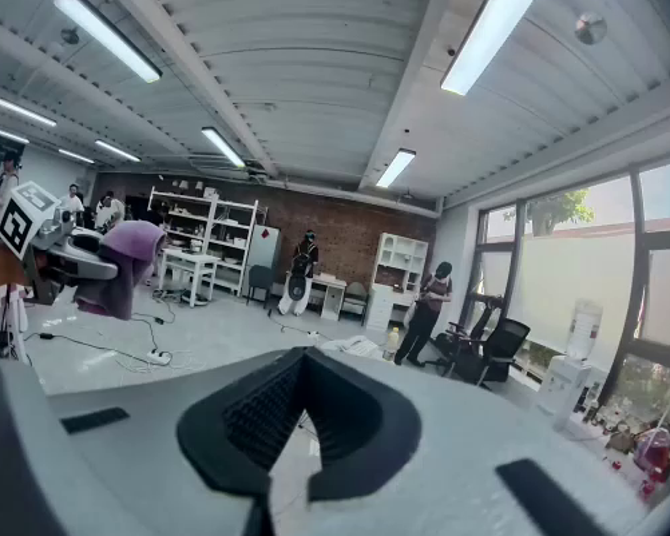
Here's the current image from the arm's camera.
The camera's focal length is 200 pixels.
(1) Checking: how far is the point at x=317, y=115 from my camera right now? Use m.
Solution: Approximately 2.080 m
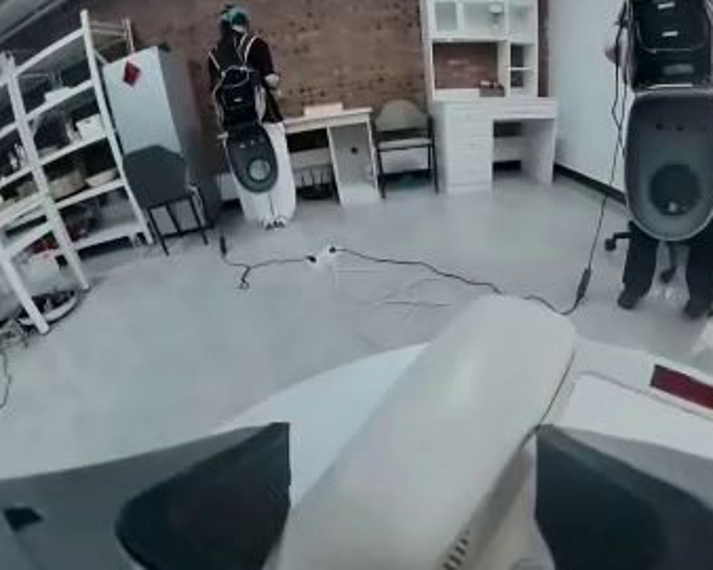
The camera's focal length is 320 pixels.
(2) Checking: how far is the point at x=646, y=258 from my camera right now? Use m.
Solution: Approximately 0.990 m
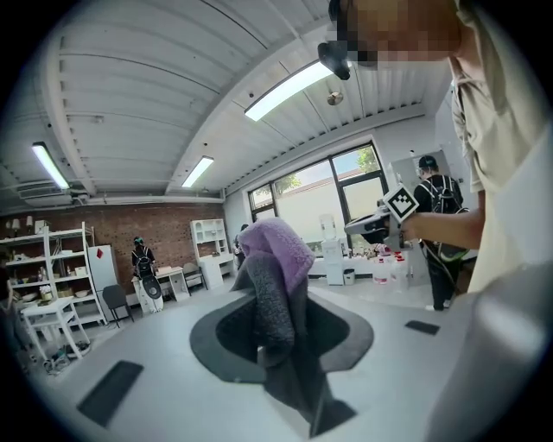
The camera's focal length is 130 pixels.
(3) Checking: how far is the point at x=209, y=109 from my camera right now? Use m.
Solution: Approximately 1.211 m
